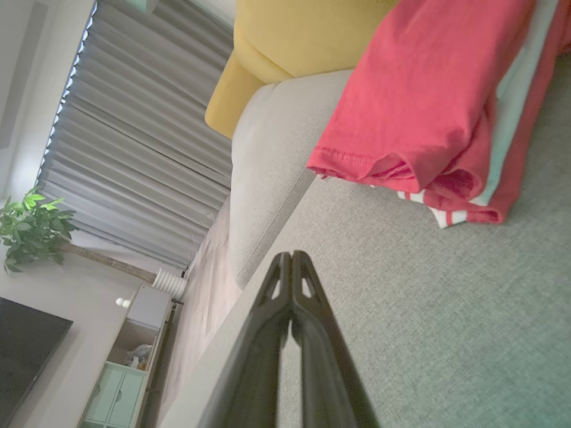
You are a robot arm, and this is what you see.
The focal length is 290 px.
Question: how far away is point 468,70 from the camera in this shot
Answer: ~13.4cm

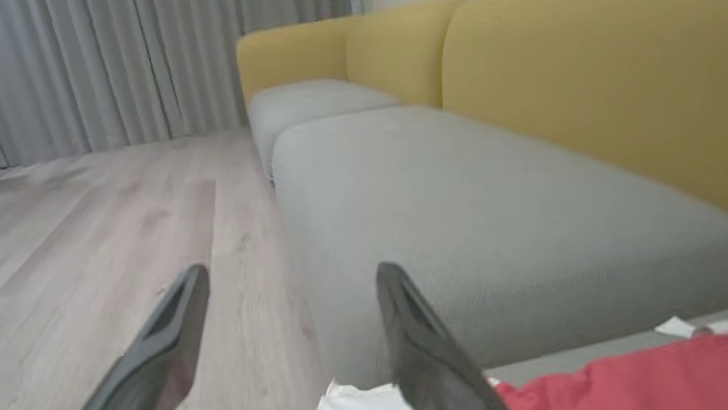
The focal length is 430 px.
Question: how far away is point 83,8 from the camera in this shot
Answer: ~280.6cm

